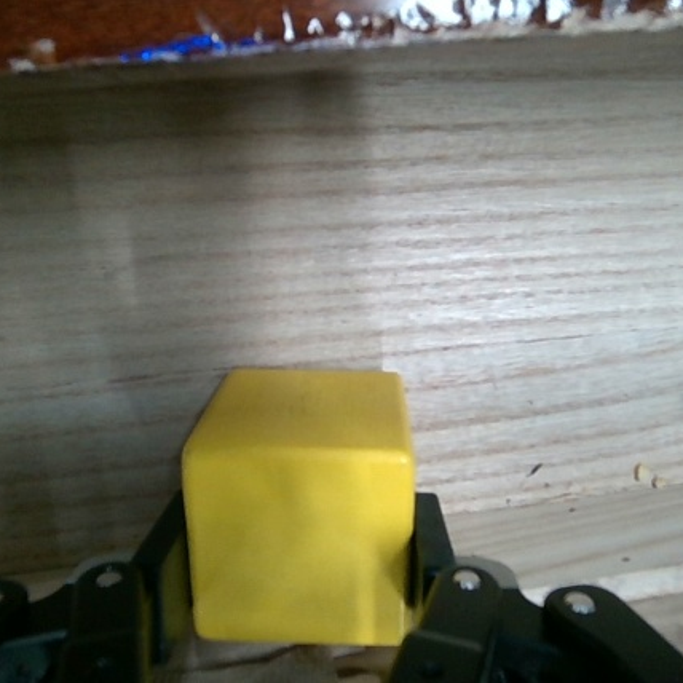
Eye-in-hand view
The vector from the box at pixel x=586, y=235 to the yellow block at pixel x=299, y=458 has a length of 4.3 in.
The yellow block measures 1.9 in across.
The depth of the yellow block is 5.2 in.
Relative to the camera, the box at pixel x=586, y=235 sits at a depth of 7.2 in.
